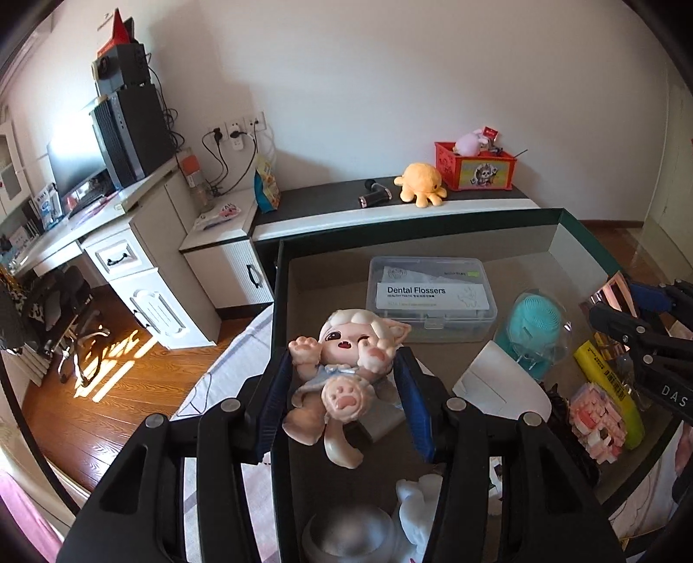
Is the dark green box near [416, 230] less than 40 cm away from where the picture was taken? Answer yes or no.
yes

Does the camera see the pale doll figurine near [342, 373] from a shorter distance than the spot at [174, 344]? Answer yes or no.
yes

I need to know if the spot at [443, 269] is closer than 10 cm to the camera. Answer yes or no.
no

